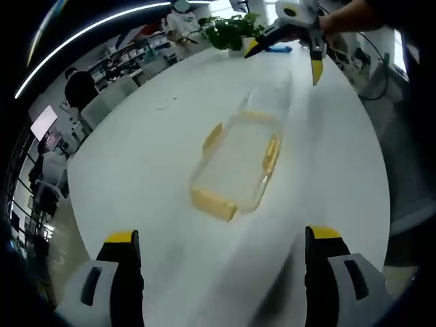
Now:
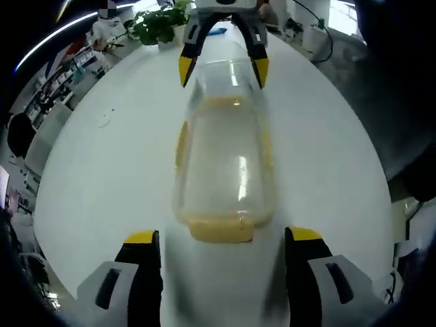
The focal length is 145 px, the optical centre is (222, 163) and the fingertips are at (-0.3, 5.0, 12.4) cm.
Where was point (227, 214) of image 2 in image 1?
[222, 195]
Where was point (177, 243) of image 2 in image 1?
[179, 205]
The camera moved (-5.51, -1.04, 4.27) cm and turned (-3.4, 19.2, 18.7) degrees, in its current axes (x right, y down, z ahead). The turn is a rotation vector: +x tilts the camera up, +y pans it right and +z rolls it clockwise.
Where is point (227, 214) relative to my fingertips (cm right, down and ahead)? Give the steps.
Match in image 1: (222, 195)
Lens distortion: small
Corrected for the turn = (222, 195) rotated by (3.4, -19.2, -18.7) degrees = (182, 194)
Shift in x = 182 - 227 = -45 px
Pixels from centre = 182 - 222 = -40 px
Depth = (focal length * move right - pixels from centre * move ahead) / shift = (145 * (-5.51) - (-40) * 4.27) / (-45) = (-798.95 - (-170.8)) / (-45) = -628.15 / (-45) = 14.0 cm
Right of the camera ~ 0.5 cm
Down from the camera ~ 5.1 cm
Offset = (right, down, depth) - fingertips = (0.5, 5.1, 14.0) - (-0.3, 5.0, 12.4) = (0.8, 0.1, 1.6) cm
Would the fingertips close on that exact spot? no
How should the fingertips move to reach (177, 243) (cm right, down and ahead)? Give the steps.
Match in image 1: (179, 205)
Lens distortion: too large to triangulate
Depth by eye ~ 13.3 cm
Right of the camera ~ -4.8 cm
Down from the camera ~ 8.6 cm
Offset = (right, down, depth) - fingertips = (-4.8, 8.6, 13.3) - (-0.3, 5.0, 12.4) = (-4.5, 3.6, 0.9) cm
Would the fingertips close on that exact spot? no
